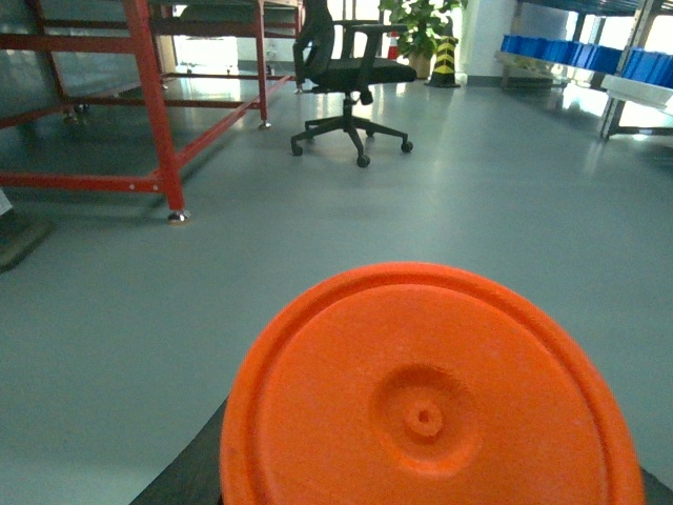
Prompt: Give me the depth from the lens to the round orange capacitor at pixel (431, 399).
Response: ~6.9 centimeters.

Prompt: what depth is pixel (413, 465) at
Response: ~6.6 centimeters.

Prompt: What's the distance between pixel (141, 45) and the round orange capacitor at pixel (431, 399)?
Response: ~140.6 centimeters.

